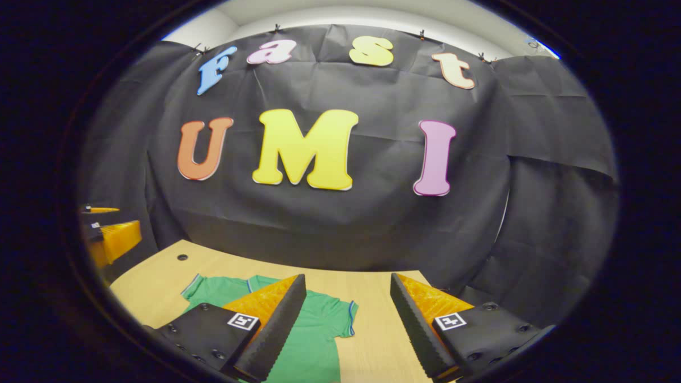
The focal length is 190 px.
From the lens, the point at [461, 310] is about 62 mm away.
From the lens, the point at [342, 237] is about 630 mm away.
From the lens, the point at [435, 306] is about 76 mm away.
